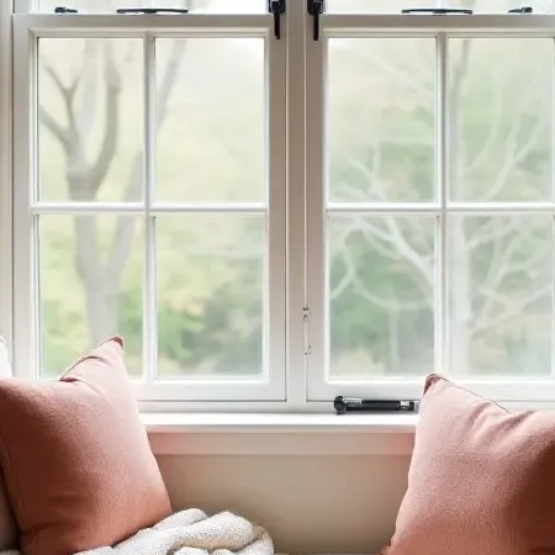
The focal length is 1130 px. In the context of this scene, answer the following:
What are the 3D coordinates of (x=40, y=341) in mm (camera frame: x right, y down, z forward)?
(-585, 154, 2804)

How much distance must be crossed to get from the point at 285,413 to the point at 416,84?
868mm

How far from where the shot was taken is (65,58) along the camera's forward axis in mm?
2752

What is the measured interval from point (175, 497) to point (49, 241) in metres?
0.70

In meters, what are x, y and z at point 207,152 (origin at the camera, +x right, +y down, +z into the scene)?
(-0.17, -0.31, 2.76)

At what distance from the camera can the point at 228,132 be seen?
276cm

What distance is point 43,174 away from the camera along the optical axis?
2783mm

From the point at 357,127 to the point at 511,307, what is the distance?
1.92ft

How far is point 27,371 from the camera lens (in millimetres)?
2784

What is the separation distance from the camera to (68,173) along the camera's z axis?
9.11 ft

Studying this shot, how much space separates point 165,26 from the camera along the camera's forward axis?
8.88 ft

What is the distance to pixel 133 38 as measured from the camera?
2.73m

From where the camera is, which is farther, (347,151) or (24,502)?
(347,151)

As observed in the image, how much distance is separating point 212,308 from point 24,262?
476mm

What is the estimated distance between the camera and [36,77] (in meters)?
2.76

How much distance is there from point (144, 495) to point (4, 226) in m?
0.78

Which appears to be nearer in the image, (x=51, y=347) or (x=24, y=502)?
(x=24, y=502)

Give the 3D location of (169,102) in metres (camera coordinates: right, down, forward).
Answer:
(-0.27, -0.43, 2.75)

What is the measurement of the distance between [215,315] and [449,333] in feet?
1.90

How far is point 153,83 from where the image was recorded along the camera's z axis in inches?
108
